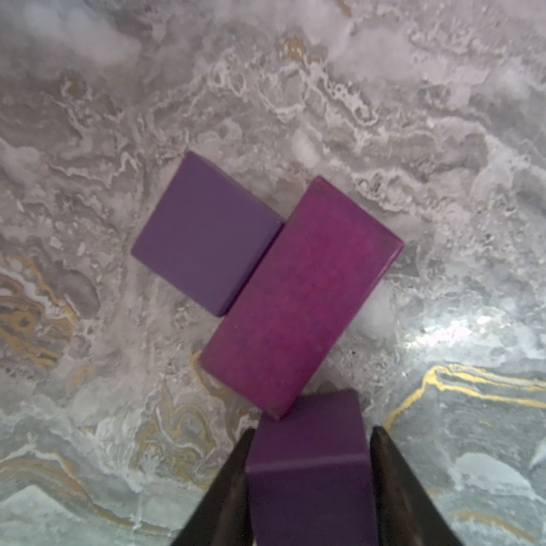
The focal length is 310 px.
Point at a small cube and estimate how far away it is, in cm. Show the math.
Pixel: (307, 463)
Endpoints: (247, 479), (370, 466)
Size in pixels = √((370 - 247)² + (479 - 466)²) = 124 px
Physical size ≈ 2.9 cm
Depth = focal length · physical size / size in pixels = 310 · 2.9 / 124 = 7.2 cm
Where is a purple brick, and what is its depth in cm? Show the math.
Pixel: (332, 252)
Endpoints: (256, 268), (344, 330)
Size in pixels = √((344 - 256)² + (330 - 268)²) = 108 px
Physical size ≈ 2.8 cm
Depth = focal length · physical size / size in pixels = 310 · 2.8 / 108 = 8.0 cm
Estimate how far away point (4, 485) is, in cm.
10.8
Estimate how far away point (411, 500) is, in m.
0.065
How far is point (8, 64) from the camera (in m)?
0.089
